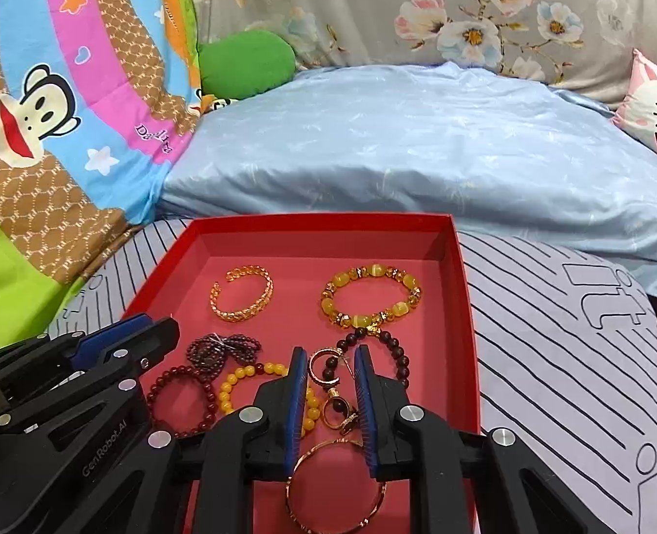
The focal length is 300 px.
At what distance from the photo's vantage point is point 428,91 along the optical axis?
2.004ft

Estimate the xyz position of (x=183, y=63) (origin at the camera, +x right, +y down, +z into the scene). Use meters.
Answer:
(-0.393, -0.558, 0.613)

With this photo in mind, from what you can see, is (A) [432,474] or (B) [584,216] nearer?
(A) [432,474]

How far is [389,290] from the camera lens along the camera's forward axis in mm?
236

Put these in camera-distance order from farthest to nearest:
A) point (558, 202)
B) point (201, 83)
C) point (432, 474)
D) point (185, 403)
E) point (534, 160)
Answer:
point (201, 83) > point (534, 160) > point (558, 202) > point (185, 403) > point (432, 474)

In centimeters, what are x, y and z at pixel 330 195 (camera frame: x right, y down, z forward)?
(0.2, -8.7, 36.2)

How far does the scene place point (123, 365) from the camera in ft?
0.30

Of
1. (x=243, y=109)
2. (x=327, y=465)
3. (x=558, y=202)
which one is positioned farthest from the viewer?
(x=243, y=109)

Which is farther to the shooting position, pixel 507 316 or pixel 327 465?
pixel 507 316

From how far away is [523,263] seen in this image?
0.24 m

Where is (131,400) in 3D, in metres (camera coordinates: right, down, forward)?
(-0.063, 0.042, 0.075)

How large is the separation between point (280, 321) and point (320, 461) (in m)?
0.11

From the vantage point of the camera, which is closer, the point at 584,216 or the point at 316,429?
the point at 316,429

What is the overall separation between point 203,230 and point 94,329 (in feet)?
0.56

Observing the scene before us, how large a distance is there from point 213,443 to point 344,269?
8.21 inches

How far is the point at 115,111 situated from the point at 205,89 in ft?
1.39

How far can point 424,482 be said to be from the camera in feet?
0.16

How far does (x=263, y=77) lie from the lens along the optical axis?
828 mm

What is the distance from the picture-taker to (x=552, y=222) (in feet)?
0.91

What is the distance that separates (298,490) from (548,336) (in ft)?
0.66

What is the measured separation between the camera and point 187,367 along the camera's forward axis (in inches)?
7.93

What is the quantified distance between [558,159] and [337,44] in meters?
0.86

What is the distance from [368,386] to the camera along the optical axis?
9.0cm
